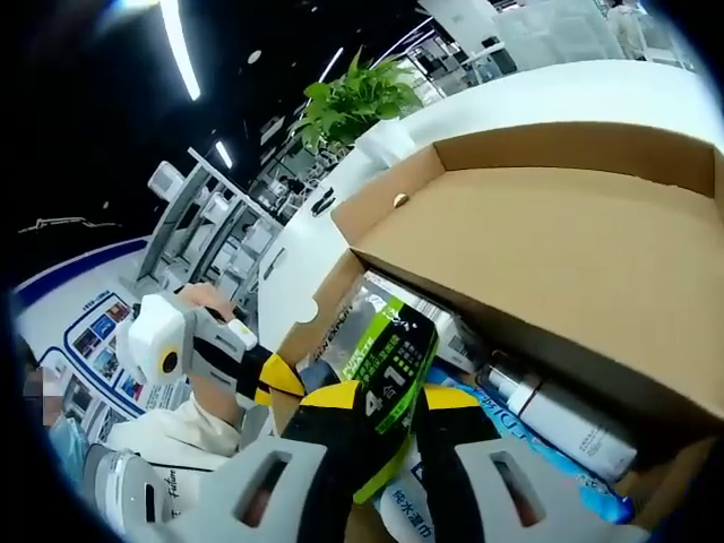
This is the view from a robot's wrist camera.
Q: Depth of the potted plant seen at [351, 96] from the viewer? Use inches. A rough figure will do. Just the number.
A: 19
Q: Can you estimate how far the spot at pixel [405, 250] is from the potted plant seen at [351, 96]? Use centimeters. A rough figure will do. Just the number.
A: 54
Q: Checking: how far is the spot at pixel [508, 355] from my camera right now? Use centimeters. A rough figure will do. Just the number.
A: 13
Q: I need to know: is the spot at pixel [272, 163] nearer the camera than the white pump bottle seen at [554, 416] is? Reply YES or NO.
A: NO
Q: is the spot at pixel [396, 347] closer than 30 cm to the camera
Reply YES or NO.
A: YES
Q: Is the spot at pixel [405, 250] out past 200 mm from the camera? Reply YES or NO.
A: NO
